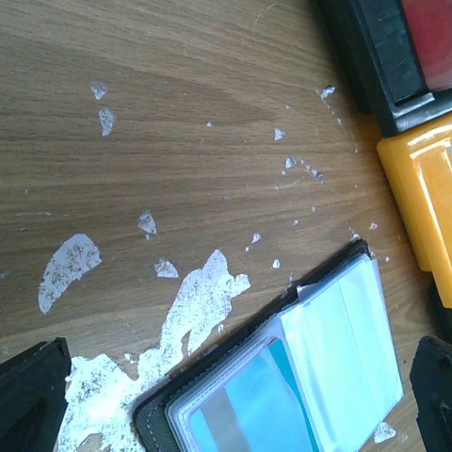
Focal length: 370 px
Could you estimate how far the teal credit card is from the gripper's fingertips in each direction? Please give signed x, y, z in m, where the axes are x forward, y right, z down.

(0.059, 0.008, 0.043)

